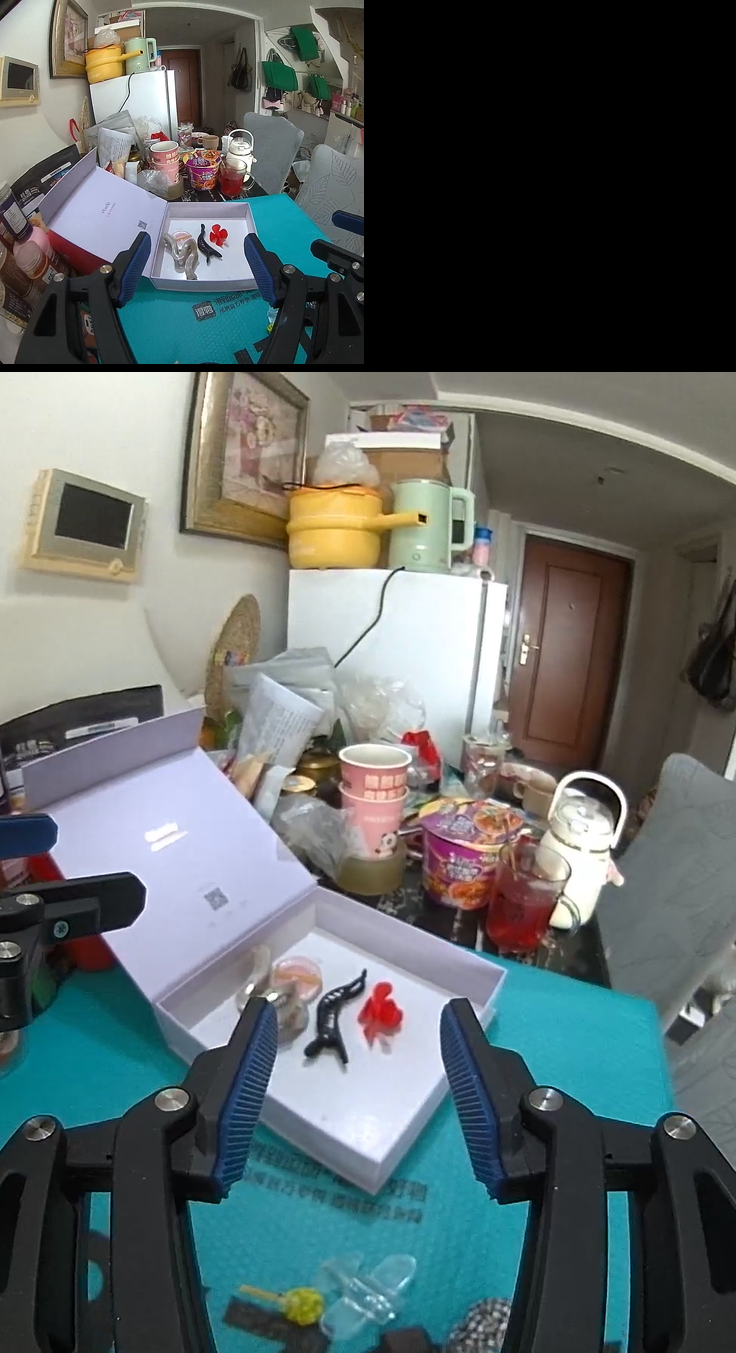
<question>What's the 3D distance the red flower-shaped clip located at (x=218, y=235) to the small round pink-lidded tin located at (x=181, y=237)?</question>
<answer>about 9.1 cm</answer>
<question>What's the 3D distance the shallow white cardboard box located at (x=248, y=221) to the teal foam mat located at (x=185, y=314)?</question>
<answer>about 27.9 cm</answer>
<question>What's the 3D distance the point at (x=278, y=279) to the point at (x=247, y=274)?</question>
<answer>about 31.6 cm</answer>
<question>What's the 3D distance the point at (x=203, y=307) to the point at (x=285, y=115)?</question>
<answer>about 225.1 cm</answer>
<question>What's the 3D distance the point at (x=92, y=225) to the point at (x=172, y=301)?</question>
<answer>about 22.0 cm</answer>
